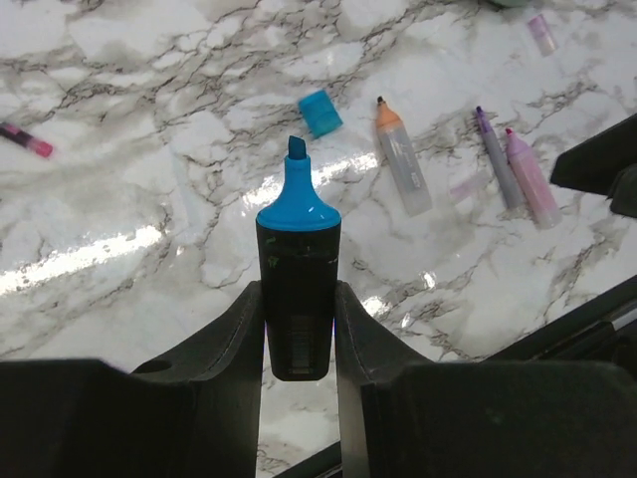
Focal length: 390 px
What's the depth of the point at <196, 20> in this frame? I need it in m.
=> 0.292
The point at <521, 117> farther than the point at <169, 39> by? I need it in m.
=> 0.095
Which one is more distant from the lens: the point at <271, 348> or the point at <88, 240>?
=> point at <88, 240>
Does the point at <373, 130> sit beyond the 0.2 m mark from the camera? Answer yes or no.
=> Yes
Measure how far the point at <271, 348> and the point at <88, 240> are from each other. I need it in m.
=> 0.185
